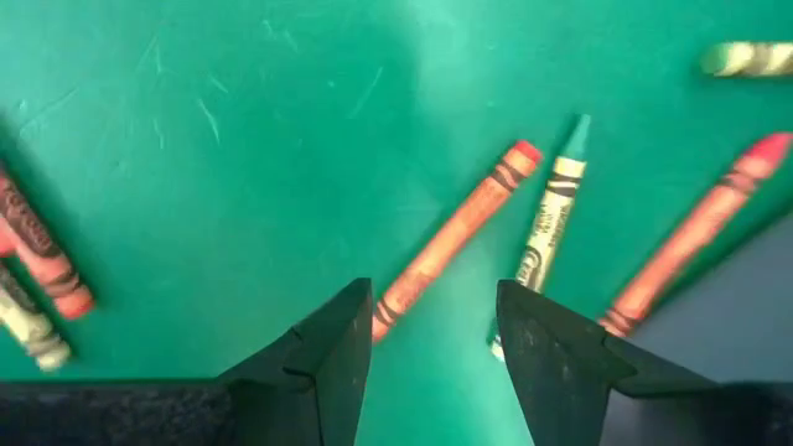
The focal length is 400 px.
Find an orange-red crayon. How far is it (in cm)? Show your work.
Location: (756, 166)
Opposite edges: (685, 219), (710, 241)
Size in the image = √((710 − 685)² + (241 − 219)²) = 33 px
Real size ≈ 1.1 cm
Distance from the camera = focal length × real size / size in the image = 400 × 1.1 / 33 = 13.3 cm
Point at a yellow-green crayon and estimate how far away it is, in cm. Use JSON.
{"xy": [552, 216], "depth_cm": 13.2}
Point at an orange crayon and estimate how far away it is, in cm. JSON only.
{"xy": [22, 233], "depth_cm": 11.4}
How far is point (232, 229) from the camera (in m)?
0.127
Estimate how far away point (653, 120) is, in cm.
12.6
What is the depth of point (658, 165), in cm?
13.2
